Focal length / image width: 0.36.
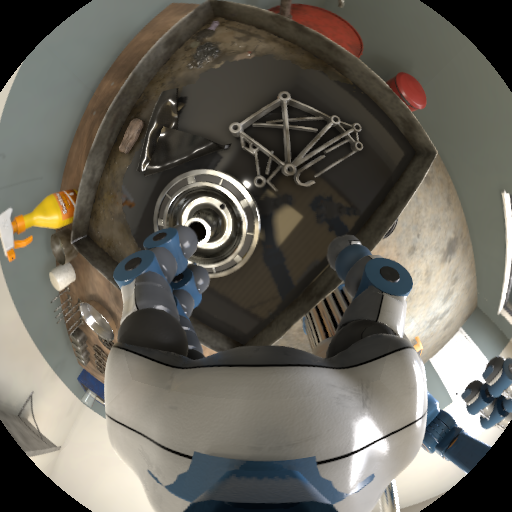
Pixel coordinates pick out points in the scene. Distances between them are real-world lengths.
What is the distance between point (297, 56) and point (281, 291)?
415 mm

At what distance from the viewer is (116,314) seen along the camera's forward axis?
0.404 meters

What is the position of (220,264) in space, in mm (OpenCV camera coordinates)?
(-52, 12, 264)

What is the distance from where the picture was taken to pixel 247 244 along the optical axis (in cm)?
25.5

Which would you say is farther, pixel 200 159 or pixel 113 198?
pixel 113 198

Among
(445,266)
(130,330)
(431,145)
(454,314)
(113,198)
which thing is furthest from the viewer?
(454,314)

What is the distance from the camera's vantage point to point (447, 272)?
1.250 metres

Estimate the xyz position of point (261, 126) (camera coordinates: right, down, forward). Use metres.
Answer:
(0.008, -0.184, 0.216)

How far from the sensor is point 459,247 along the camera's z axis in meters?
1.124

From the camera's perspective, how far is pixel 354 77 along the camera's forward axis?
15.7cm

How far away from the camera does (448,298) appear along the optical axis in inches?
54.84

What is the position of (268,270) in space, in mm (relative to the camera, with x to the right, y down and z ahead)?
(21, 24, 308)

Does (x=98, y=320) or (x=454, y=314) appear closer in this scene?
(x=98, y=320)

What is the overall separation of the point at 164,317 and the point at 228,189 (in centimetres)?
20.5

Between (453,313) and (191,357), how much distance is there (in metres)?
3.475

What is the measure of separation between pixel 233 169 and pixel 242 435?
27.6 cm

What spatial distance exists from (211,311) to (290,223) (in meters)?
0.229

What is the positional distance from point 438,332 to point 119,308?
3.630m

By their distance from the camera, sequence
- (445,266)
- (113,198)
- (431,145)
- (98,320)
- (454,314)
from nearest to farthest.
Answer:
(431,145)
(113,198)
(98,320)
(445,266)
(454,314)

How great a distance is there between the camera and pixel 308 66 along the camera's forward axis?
0.167m

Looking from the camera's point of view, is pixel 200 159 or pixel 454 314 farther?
pixel 454 314

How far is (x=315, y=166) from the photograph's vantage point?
0.238 m

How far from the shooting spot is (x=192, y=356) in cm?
6.7
